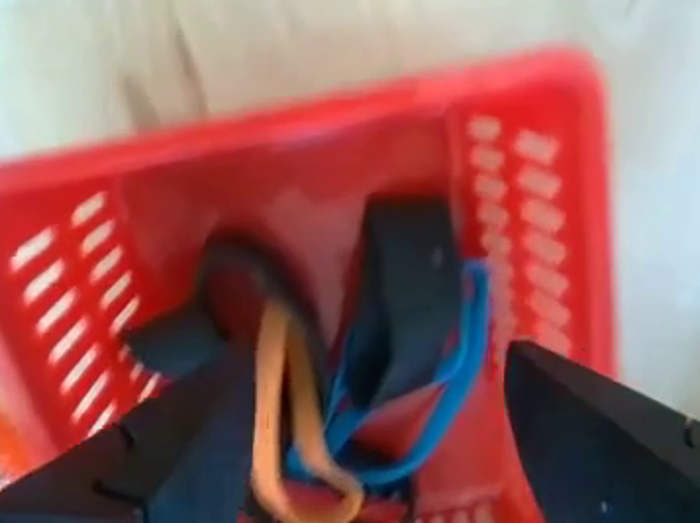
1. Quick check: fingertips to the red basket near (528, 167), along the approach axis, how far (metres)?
It's 0.03 metres.
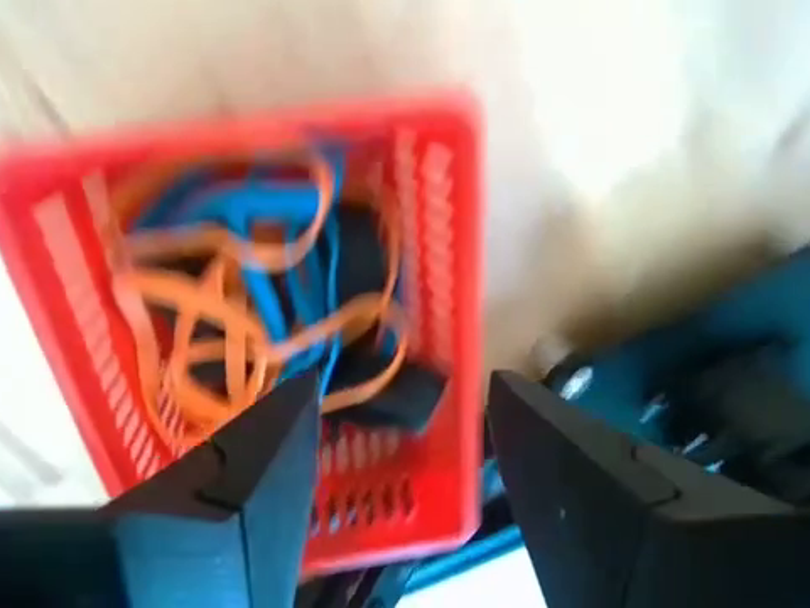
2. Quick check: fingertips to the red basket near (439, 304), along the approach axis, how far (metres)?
It's 0.06 metres.
